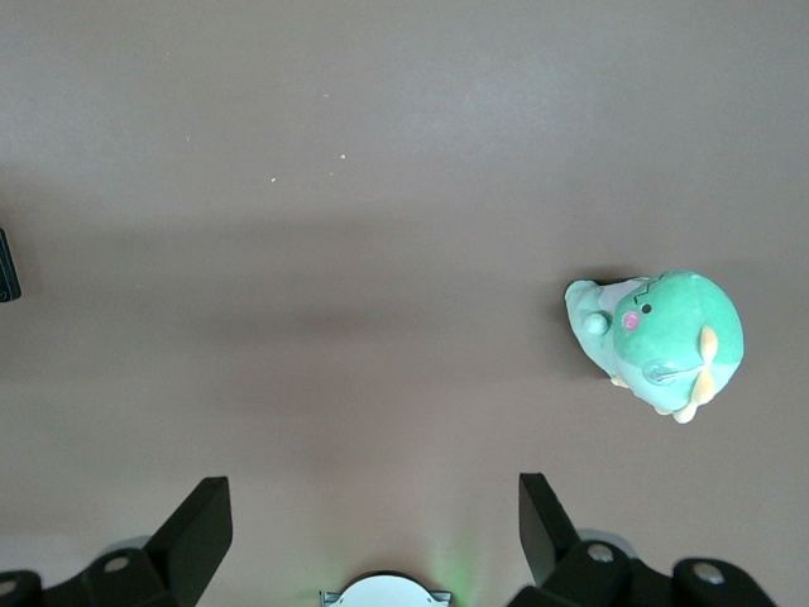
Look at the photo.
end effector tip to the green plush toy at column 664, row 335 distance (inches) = 13.1
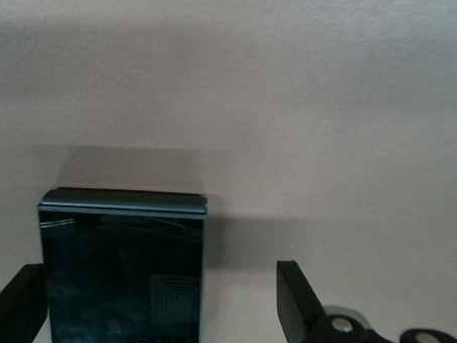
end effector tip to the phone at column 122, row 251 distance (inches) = 0.7
